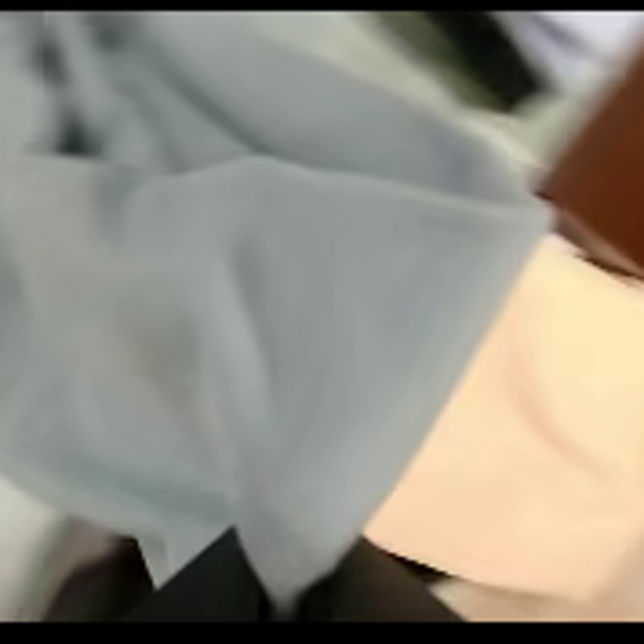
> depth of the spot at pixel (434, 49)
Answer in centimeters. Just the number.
42
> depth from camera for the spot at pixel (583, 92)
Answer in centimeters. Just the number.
44
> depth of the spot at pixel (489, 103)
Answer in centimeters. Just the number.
43
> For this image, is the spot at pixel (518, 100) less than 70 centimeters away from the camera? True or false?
true
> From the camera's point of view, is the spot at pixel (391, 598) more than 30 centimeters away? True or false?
false
